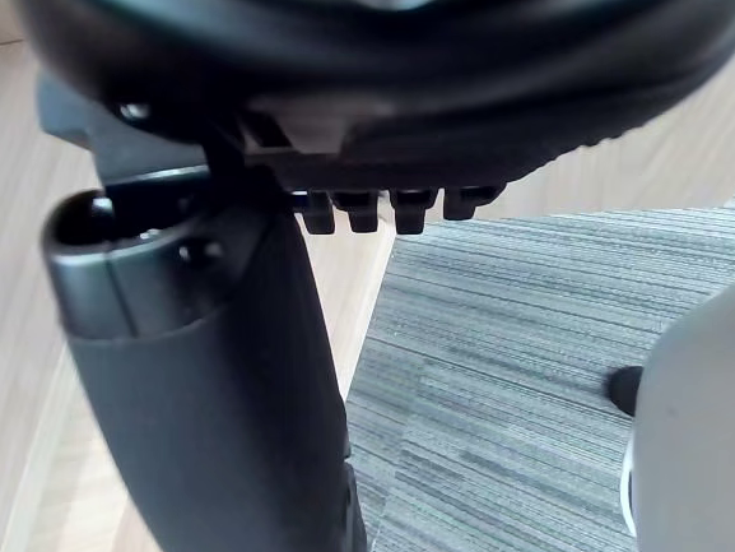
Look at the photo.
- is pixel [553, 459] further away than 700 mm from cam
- No
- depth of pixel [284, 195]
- It's 6.8 cm away.
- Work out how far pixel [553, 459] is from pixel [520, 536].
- About 12.0 cm, straight-line.
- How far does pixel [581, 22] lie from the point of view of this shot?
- Somewhere near 4.1 cm.
